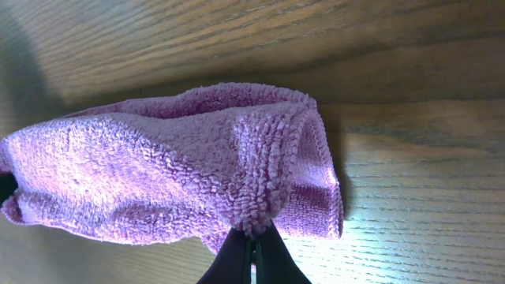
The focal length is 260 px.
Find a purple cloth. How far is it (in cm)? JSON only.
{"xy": [155, 170], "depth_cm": 12.9}
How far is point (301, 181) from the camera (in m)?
0.133
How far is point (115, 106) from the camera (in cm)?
20.1
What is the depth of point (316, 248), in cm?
14.9
